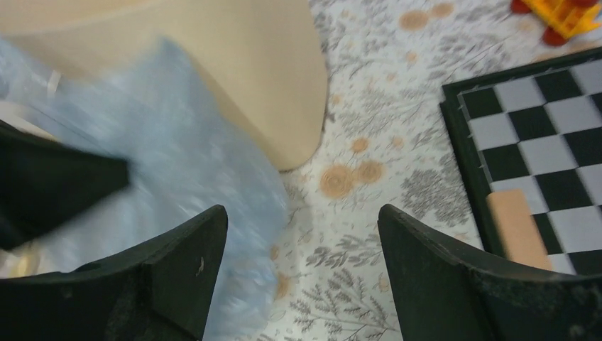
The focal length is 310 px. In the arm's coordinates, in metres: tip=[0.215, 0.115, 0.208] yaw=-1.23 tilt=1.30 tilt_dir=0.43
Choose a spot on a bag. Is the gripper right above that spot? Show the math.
Bag: at (163, 178)
Where the gripper would land: (364, 264)
Offset right in the picture ≈ -0.113 m
Offset up in the picture ≈ 0.043 m
Picture right, in the arm's axes = (cos(yaw), sin(yaw)) = (cos(-1.23), sin(-1.23)) = (0.334, -0.942)
Picture up, in the arm's axes = (-sin(yaw), cos(yaw)) = (0.942, 0.334)
Move = offset right × picture right + offset up × picture up = -0.113 × (0.334, -0.942) + 0.043 × (0.942, 0.334) = (0.003, 0.121) m
New position = tip + move = (0.215, 0.115) + (0.003, 0.121) = (0.218, 0.236) m
Distance to move = √(0.003² + 0.121²) = 0.121 m
Lined up (within 0.02 m)? 0.121 ≥ 0.02, so no
